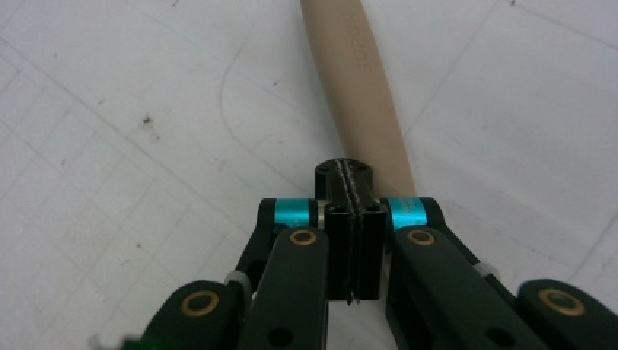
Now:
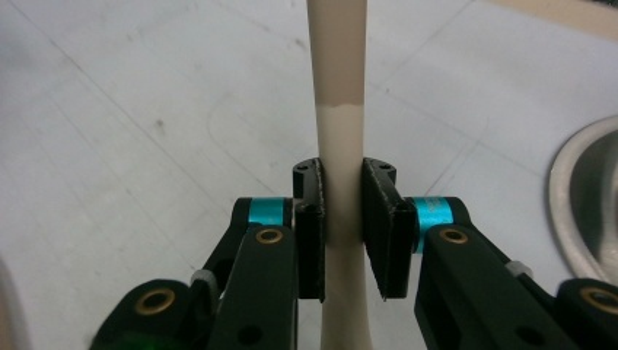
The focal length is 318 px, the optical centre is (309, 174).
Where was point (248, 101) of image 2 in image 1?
[276, 56]
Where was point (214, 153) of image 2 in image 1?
[248, 166]
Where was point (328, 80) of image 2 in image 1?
moved
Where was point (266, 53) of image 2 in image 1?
out of view
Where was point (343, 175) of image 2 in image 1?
moved
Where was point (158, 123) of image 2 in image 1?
[144, 120]
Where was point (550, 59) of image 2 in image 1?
out of view
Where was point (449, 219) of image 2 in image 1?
on the gripper
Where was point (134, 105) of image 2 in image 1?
[99, 92]
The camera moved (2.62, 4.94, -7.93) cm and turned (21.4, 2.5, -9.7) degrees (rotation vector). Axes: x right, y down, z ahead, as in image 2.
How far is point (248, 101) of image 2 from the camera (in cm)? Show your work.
Same point in image 1: (276, 56)
Lens distortion: small
Without the rotation = (276, 56) rotated by (-21.4, -2.5, 9.7) degrees = (274, 174)
Disparity in y = 174 - 101 = 73 px
Pixels from centre = 174 - 174 = 0 px
Depth = (focal length · move down - pixels from centre · move ahead) / disparity = (318 · 4.94 - 0 · (-7.93)) / 73 = (1570.92 - 0) / 73 = 1570.92 / 73 = 21.5 cm
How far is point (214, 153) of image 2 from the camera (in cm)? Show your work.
Same point in image 1: (248, 166)
Lens distortion: small
Without the rotation = (248, 166) rotated by (-21.4, -2.5, 9.7) degrees = (221, 277)
Disparity in y = 277 - 153 = 124 px
Pixels from centre = 277 - 174 = 103 px
Depth = (focal length · move down - pixels from centre · move ahead) / disparity = (318 · 4.94 - 103 · (-7.93)) / 124 = (1570.92 - (-816.79)) / 124 = 2387.71 / 124 = 19.3 cm
